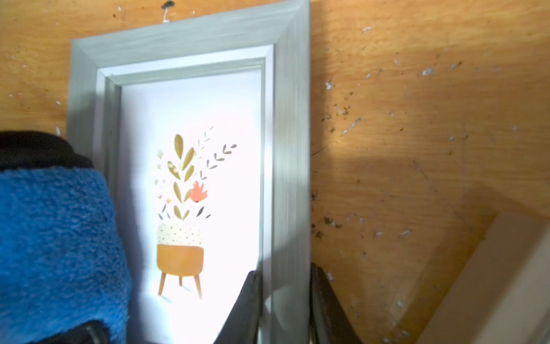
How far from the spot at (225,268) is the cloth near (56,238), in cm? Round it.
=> Best guess: 7 cm.
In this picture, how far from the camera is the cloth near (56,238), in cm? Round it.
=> Close to 8 cm.
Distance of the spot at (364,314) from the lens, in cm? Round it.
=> Its depth is about 9 cm.
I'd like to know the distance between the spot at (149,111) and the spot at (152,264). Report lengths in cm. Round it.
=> Straight line: 8 cm.
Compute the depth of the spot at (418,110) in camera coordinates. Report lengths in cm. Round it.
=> 9 cm.
